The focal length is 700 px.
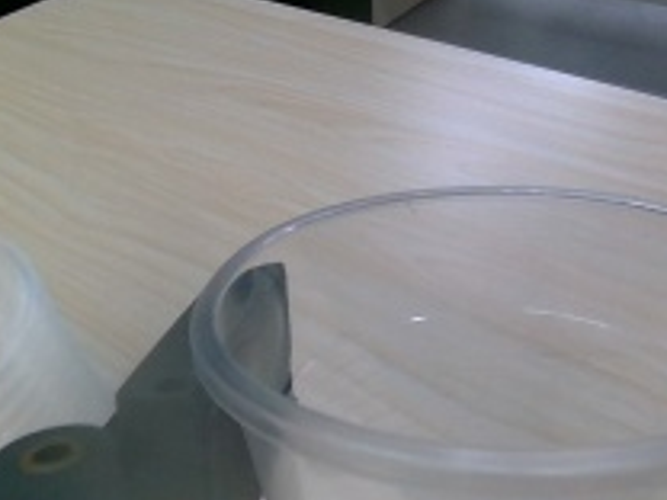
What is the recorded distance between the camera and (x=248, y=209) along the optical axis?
1.110 ft

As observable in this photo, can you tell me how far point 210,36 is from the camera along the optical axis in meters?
0.489

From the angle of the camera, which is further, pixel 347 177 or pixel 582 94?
pixel 582 94

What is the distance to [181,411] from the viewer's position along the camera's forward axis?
7.6cm

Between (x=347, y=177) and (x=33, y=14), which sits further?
(x=33, y=14)

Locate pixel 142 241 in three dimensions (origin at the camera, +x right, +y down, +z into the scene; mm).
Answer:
(-85, -3, 331)

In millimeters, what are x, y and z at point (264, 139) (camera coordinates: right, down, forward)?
(-35, -59, 383)

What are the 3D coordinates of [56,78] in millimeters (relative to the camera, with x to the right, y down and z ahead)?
(-171, -107, 467)

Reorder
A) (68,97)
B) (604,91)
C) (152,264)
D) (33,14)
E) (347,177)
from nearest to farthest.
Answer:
(152,264)
(347,177)
(604,91)
(68,97)
(33,14)

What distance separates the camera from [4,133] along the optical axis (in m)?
0.423

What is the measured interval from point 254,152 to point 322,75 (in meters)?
0.085

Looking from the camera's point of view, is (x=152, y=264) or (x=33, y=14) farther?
(x=33, y=14)

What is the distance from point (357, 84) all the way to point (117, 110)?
14.0 cm

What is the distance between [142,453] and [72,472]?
0.033 feet

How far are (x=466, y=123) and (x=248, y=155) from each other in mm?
116

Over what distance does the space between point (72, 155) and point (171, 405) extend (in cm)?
34.7

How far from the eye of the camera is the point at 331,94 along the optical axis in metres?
0.411

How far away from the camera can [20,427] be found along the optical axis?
0.540ft

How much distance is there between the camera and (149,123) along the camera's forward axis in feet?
1.345

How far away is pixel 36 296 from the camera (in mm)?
177

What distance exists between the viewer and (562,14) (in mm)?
1827

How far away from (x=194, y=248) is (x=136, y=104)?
5.75 inches

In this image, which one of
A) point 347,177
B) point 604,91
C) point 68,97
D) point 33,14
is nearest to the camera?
point 347,177
